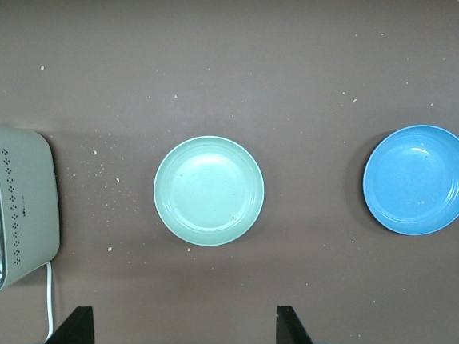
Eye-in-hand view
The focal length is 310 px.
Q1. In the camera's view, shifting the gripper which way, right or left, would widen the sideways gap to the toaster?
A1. right

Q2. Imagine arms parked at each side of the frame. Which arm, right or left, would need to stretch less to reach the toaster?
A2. left

